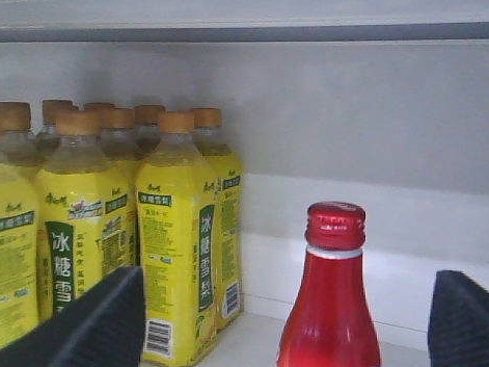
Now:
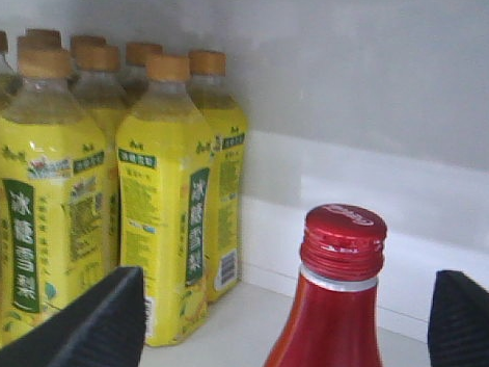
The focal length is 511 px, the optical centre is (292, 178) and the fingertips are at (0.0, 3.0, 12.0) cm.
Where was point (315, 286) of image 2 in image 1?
[318, 258]
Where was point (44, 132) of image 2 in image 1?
[81, 179]
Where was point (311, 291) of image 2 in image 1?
[315, 262]
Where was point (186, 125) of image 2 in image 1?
[194, 168]
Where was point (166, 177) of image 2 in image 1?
[180, 212]
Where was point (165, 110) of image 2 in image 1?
[177, 157]
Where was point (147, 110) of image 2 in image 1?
[162, 158]
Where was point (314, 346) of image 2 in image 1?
[320, 303]
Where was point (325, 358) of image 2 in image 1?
[329, 310]
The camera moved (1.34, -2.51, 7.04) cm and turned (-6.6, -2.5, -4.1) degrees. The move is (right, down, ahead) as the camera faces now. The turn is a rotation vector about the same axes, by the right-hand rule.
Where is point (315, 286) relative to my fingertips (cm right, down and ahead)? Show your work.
Same point in image 1: (318, 258)
Lens distortion: small
Corrected for the turn = (318, 258) rotated by (6.6, 2.5, 4.1) degrees = (336, 201)
Shift in y = 201 - 286 = -85 px
Pixels from centre = 201 - 178 = 23 px
Depth = (focal length * move down - pixels from centre * move ahead) / shift = (511 * (-2.51) - 23 * 7.04) / (-85) = (-1282.61 - 161.92) / (-85) = -1444.53 / (-85) = 17.0 cm
Right of the camera = (x - centre x) * depth / focal length = (315 - 292) * 17.0 / 511 = 0.8 cm
Down from the camera = (y - centre y) * depth / focal length = (286 - 178) * 17.0 / 511 = 3.6 cm
From the fingertips = (right, down, depth) - fingertips = (0.8, 3.6, 17.0) - (0.0, 3.0, 12.0) = (0.8, 0.6, 5.0) cm
Would closing now pinch that exact spot? no
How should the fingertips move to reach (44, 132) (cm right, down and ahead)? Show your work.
Same point in image 1: (81, 179)
Lens distortion: small
Corrected for the turn = (81, 179) rotated by (6.6, 2.5, 4.1) degrees = (108, 106)
Shift in x = 108 - 44 = 64 px
Pixels from centre = 108 - 292 = -184 px
Depth = (focal length * move right - pixels from centre * move ahead) / shift = (511 * 1.34 - (-184) * 7.04) / 64 = (684.74 - (-1295.36)) / 64 = 1980.1 / 64 = 30.9 cm
Right of the camera = (x - centre x) * depth / focal length = (44 - 292) * 30.9 / 511 = -15.0 cm
Down from the camera = (y - centre y) * depth / focal length = (132 - 178) * 30.9 / 511 = -2.8 cm
From the fingertips = (right, down, depth) - fingertips = (-15.0, -2.8, 30.9) - (0.0, 3.0, 12.0) = (-15.0, -5.8, 18.9) cm
Would closing now pinch that exact spot? no
